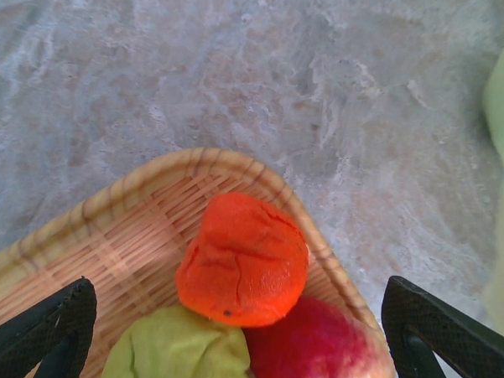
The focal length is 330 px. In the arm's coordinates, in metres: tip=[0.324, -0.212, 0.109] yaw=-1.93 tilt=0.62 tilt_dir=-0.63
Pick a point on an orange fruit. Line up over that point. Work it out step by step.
Orange fruit: pixel (241, 260)
Where the gripper would land: (222, 276)
Offset right in the picture ≈ 0.007 m
Offset up in the picture ≈ 0.006 m
Picture right, in the arm's axes = (cos(yaw), sin(yaw)) = (cos(-1.93), sin(-1.93)) = (-0.352, -0.936)
Picture up, in the arm's axes = (-sin(yaw), cos(yaw)) = (0.936, -0.352)
Move = offset right * picture right + offset up * picture up = 0.007 * (-0.352, -0.936) + 0.006 * (0.936, -0.352) = (0.003, -0.009) m
Goal = tip + move = (0.324, -0.212) + (0.003, -0.009) = (0.327, -0.221) m
Length of the move = sqrt(0.003^2 + (-0.009)^2) = 0.009 m
Lined up already (within 0.02 m)? 0.009 < 0.02, so yes
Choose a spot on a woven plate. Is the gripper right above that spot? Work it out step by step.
Woven plate: pixel (135, 223)
Where the gripper would land: (222, 276)
Offset right in the picture ≈ -0.039 m
Offset up in the picture ≈ 0.019 m
Picture right, in the arm's axes = (cos(yaw), sin(yaw)) = (cos(-1.93), sin(-1.93)) = (-0.352, -0.936)
Picture up, in the arm's axes = (-sin(yaw), cos(yaw)) = (0.936, -0.352)
Move = offset right * picture right + offset up * picture up = -0.039 * (-0.352, -0.936) + 0.019 * (0.936, -0.352) = (0.032, 0.030) m
Goal = tip + move = (0.324, -0.212) + (0.032, 0.030) = (0.356, -0.182) m
Length of the move = sqrt(0.032^2 + 0.030^2) = 0.044 m
Lined up (within 0.02 m)? 0.044 >= 0.02, so no
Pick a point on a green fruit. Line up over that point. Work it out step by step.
Green fruit: pixel (176, 357)
Where the gripper would land: (222, 276)
Offset right in the picture ≈ -0.018 m
Offset up in the picture ≈ -0.035 m
Picture right, in the arm's axes = (cos(yaw), sin(yaw)) = (cos(-1.93), sin(-1.93)) = (-0.352, -0.936)
Picture up, in the arm's axes = (-sin(yaw), cos(yaw)) = (0.936, -0.352)
Move = offset right * picture right + offset up * picture up = -0.018 * (-0.352, -0.936) + (-0.035) * (0.936, -0.352) = (-0.026, 0.029) m
Goal = tip + move = (0.324, -0.212) + (-0.026, 0.029) = (0.298, -0.183) m
Length of the move = sqrt((-0.026)^2 + 0.029^2) = 0.039 m
Lined up already (within 0.02 m)? 0.039 >= 0.02, so no
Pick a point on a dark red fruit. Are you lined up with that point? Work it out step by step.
Dark red fruit: pixel (315, 348)
Where the gripper would land: (222, 276)
Offset right in the picture ≈ 0.042 m
Offset up in the picture ≈ -0.035 m
Picture right, in the arm's axes = (cos(yaw), sin(yaw)) = (cos(-1.93), sin(-1.93)) = (-0.352, -0.936)
Picture up, in the arm's axes = (-sin(yaw), cos(yaw)) = (0.936, -0.352)
Move = offset right * picture right + offset up * picture up = 0.042 * (-0.352, -0.936) + (-0.035) * (0.936, -0.352) = (-0.048, -0.027) m
Goal = tip + move = (0.324, -0.212) + (-0.048, -0.027) = (0.276, -0.239) m
Length of the move = sqrt((-0.048)^2 + (-0.027)^2) = 0.055 m
Lined up (within 0.02 m)? 0.055 >= 0.02, so no
